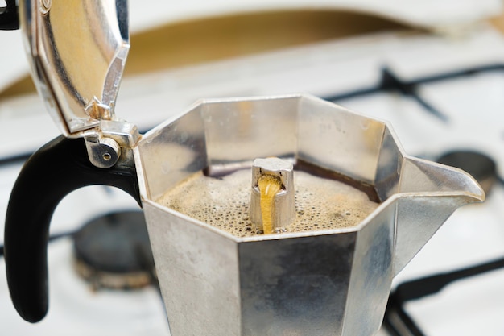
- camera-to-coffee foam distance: 0.36 m.
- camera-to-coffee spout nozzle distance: 0.34 m.
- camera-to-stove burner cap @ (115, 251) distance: 0.46 m.
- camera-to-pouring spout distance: 0.33 m.
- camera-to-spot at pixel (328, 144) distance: 0.38 m.
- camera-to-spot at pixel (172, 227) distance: 0.32 m.
